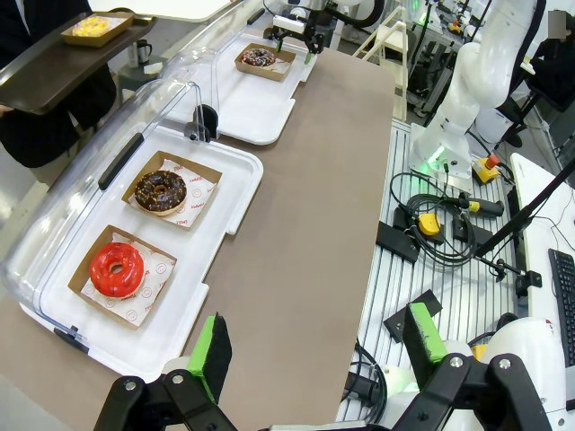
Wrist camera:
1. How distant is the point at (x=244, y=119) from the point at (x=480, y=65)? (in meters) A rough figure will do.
0.60 metres.
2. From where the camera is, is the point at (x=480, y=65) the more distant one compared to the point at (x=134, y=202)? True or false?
True.
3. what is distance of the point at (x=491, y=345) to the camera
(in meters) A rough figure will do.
0.34 metres.
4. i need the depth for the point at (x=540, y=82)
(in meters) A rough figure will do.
1.77 metres.
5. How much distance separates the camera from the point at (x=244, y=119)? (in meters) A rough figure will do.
0.71 metres.
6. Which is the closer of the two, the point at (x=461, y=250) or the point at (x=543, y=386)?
The point at (x=543, y=386).
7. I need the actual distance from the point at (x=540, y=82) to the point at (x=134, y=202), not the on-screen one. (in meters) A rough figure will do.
2.72 metres.
